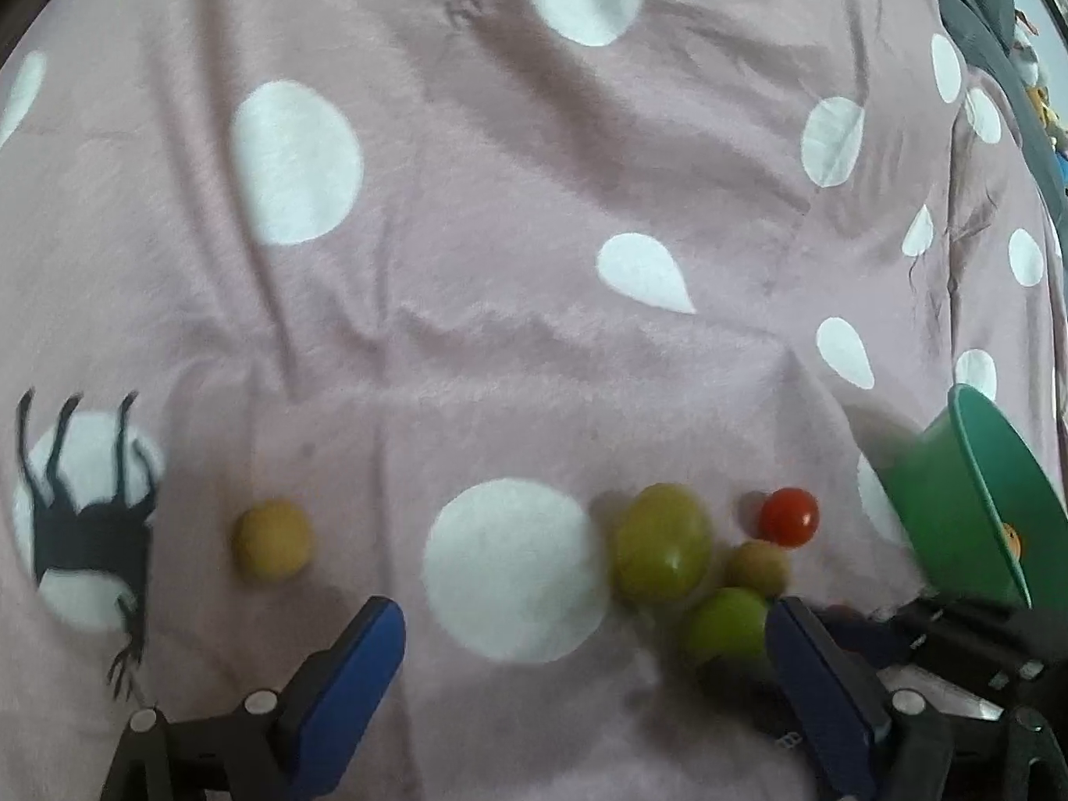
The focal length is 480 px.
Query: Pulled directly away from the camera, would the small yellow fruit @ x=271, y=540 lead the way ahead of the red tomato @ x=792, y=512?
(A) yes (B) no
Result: B
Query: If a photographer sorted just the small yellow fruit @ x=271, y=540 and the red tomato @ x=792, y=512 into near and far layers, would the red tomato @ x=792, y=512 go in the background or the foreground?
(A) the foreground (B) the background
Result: B
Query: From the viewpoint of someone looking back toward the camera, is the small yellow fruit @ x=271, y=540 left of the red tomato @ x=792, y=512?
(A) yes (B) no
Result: B
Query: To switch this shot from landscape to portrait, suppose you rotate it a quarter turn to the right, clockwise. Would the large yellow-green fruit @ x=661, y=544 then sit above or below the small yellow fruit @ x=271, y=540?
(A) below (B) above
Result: A
